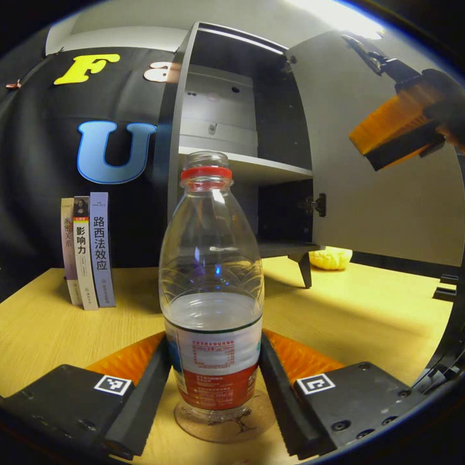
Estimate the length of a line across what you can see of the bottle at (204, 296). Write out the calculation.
True size ≈ 6.0 cm
Edge pixels: (160, 300), (263, 293)
Size in pixels = sqrt((263 - 160)^2 + (300 - 293)^2) = 103 px
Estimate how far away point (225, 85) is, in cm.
57.8
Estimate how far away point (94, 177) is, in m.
0.622
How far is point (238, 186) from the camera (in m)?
0.635
